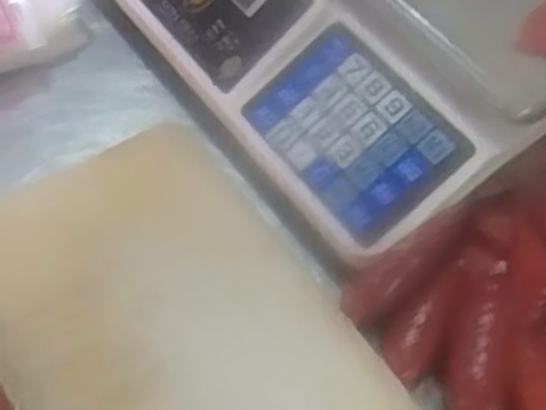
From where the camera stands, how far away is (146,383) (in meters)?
0.380

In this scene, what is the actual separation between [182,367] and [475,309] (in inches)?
6.02

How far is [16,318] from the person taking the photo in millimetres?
383

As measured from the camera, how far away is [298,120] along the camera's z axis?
456mm

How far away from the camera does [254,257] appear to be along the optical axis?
16.76 inches

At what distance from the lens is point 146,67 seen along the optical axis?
1.746 feet

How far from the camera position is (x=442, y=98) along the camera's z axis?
43.4cm

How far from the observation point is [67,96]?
0.503m

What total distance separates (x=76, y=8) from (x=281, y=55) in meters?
0.148

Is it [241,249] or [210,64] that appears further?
[210,64]

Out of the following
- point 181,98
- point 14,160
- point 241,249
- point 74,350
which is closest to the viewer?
point 74,350

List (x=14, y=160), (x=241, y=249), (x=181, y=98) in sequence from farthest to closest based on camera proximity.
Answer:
(x=181, y=98)
(x=14, y=160)
(x=241, y=249)

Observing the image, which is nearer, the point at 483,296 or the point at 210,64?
the point at 483,296

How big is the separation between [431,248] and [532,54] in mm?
118

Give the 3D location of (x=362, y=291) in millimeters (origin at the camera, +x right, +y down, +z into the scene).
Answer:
(46, 45, 416)

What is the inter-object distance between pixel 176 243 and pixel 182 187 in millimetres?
36

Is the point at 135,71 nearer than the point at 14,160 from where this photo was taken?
No

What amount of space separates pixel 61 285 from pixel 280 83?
176 mm

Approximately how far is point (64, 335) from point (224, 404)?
0.087 m

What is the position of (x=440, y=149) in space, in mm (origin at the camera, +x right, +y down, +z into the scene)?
(89, -30, 428)

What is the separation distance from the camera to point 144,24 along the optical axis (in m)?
0.512

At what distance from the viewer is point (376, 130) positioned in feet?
1.447

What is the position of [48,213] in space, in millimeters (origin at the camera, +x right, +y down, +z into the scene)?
(-123, 5, 421)
